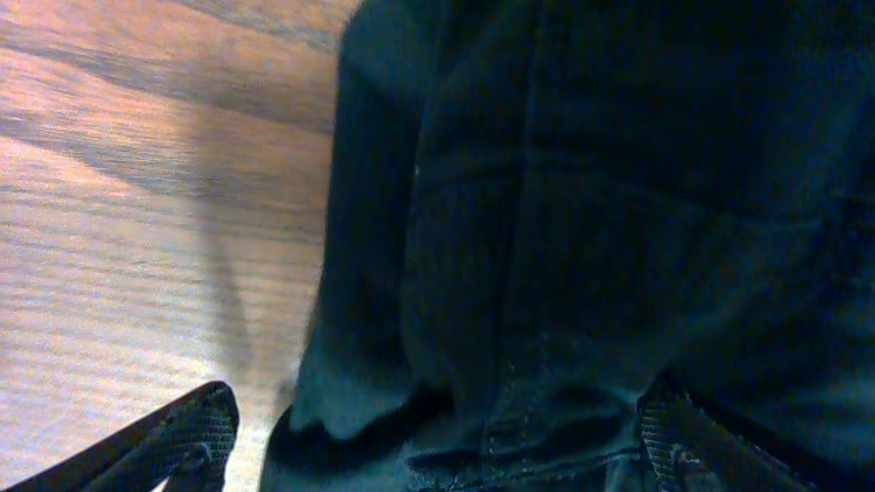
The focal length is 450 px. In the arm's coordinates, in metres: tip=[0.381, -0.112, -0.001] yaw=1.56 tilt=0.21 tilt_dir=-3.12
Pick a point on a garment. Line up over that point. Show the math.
Garment: at (599, 223)
Going straight down, the gripper lands at: (436, 403)
Error right in the picture ~ 0.032 m
Error up in the picture ~ 0.038 m
Picture right, in the arm's axes = (cos(yaw), sin(yaw)) = (cos(1.56), sin(1.56)) = (0.011, 1.000)
Picture up, in the arm's axes = (-sin(yaw), cos(yaw)) = (-1.000, 0.011)
Move = error right * picture right + error up * picture up = 0.032 * (0.011, 1.000) + 0.038 * (-1.000, 0.011) = (-0.038, 0.032) m
New position = tip + move = (0.381, -0.112) + (-0.038, 0.032) = (0.343, -0.080) m
Length of the move = sqrt((-0.038)**2 + 0.032**2) = 0.050 m
Already lined up (within 0.02 m)? 0.050 >= 0.02, so no
